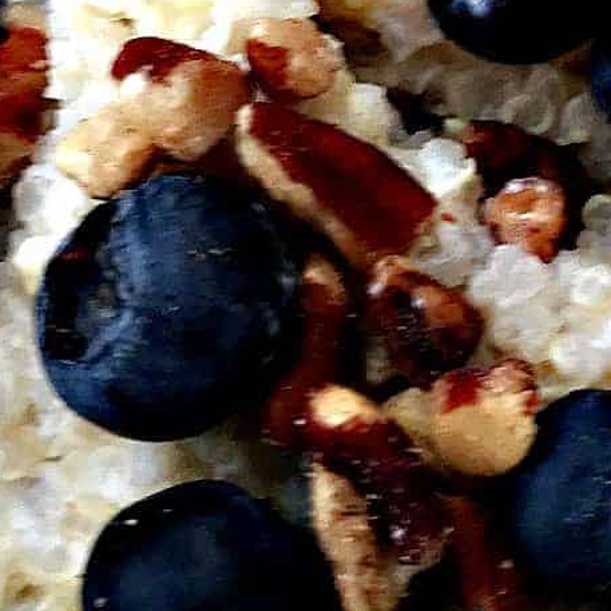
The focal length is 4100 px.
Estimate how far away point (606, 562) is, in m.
0.22
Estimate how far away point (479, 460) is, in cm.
22.6
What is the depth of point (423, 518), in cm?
22.5
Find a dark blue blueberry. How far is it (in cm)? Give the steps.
Pixel: (167, 309)
Endpoints: (75, 409), (261, 205)
Apparent size = √((261 − 75)² + (409 − 205)²) = 276 px
Physical size ≈ 1.5 cm
Depth = focal length × physical size ÷ apparent size = 4100 × 1.5 ÷ 276 = 22.3 cm
